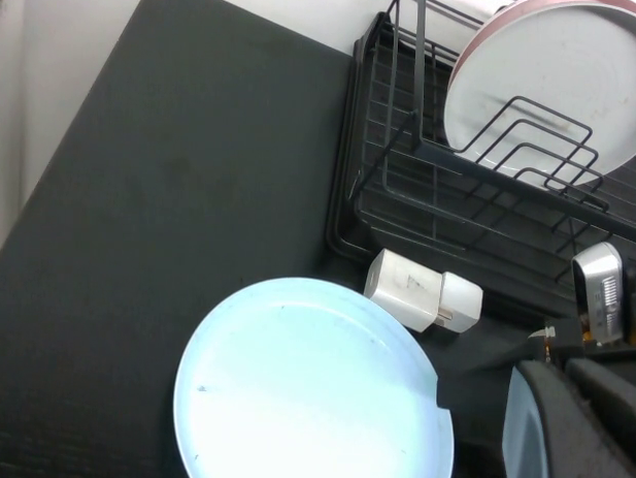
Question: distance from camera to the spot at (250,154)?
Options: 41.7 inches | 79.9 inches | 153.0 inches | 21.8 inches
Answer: 21.8 inches

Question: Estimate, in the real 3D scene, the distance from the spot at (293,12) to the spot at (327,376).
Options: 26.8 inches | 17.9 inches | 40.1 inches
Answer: 17.9 inches

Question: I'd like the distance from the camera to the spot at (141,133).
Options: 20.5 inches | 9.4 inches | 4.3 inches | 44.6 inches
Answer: 20.5 inches

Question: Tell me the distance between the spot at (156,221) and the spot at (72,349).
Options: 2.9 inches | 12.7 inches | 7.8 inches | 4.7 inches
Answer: 4.7 inches

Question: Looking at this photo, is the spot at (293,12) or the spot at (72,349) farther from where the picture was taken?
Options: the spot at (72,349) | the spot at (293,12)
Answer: the spot at (293,12)

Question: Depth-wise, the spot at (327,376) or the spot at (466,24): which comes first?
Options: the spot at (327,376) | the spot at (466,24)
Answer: the spot at (327,376)

